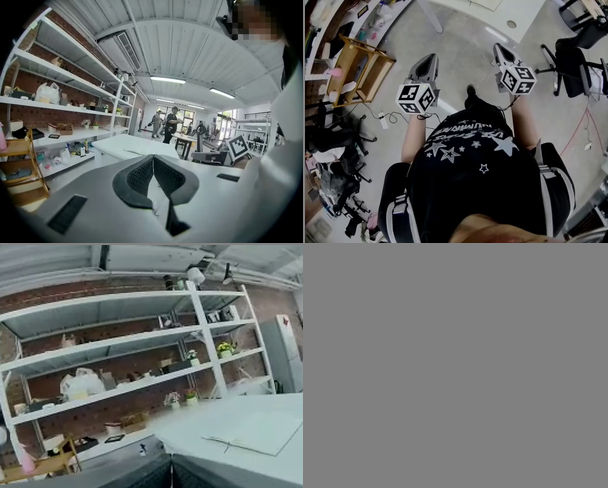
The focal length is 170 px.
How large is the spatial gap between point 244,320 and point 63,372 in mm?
2368

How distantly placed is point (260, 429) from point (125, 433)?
125.4cm

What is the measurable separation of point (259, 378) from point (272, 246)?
279.8 centimetres

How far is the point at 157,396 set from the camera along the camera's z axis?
7.163 feet

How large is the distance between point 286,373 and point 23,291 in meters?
4.28

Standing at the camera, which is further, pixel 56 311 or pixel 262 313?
pixel 262 313

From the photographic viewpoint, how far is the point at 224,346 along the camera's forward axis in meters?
1.90

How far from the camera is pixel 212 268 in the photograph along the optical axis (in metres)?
2.56

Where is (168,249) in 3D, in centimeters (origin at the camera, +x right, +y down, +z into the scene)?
(19.6, -154.7, 199.0)

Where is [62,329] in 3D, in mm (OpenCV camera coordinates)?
(-1057, -439, 1880)

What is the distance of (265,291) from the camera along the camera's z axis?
360.2 centimetres

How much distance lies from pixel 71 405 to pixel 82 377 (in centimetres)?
24.3

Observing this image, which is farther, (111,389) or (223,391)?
(223,391)

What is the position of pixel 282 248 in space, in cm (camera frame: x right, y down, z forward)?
(251.7, -240.3, 238.0)

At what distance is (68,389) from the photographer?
51.28 inches

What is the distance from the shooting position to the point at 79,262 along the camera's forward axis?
7.130 ft

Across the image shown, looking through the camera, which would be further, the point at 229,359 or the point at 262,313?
the point at 262,313

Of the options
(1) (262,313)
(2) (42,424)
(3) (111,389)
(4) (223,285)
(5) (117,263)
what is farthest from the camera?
(1) (262,313)

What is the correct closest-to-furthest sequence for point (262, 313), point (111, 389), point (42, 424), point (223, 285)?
point (111, 389), point (42, 424), point (223, 285), point (262, 313)

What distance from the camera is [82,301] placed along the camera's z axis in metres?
1.43

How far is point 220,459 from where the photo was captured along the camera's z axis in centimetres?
39.3

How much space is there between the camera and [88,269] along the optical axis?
206.5cm

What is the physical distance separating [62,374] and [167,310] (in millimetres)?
1563
